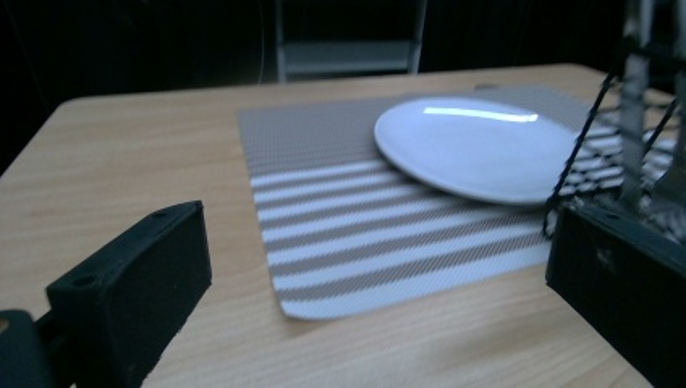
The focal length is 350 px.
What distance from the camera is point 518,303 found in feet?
0.670

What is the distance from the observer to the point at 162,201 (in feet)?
0.877

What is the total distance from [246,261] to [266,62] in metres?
1.862

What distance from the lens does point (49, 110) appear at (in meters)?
1.041

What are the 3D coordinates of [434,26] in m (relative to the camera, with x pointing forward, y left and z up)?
(2.129, -0.553, 1.023)

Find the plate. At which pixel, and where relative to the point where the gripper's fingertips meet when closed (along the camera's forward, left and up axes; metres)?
[470,146], offset (0.240, -0.118, 0.056)

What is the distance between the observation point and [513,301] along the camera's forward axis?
0.205 metres

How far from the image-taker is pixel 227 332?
0.181m

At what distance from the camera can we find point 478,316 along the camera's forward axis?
0.196 meters

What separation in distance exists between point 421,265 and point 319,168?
0.435 ft

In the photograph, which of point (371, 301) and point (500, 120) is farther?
point (500, 120)

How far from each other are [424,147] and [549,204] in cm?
13.0

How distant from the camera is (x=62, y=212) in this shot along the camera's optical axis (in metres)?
0.252

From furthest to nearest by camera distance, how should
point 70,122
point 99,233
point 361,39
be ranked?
point 361,39 → point 70,122 → point 99,233

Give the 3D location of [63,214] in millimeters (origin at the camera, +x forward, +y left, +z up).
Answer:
(250, 201, -14)

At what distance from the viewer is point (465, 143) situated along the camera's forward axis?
1.172 ft

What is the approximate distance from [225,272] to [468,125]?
0.305m

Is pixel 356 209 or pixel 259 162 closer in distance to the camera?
pixel 356 209
